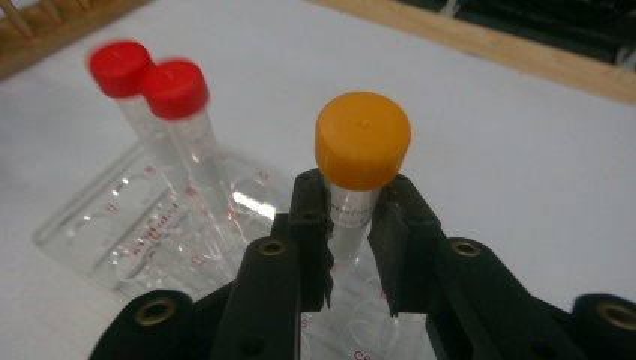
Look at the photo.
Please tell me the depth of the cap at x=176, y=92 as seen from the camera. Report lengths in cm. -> About 10.4 cm.
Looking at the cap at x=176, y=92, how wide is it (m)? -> About 0.020 m.
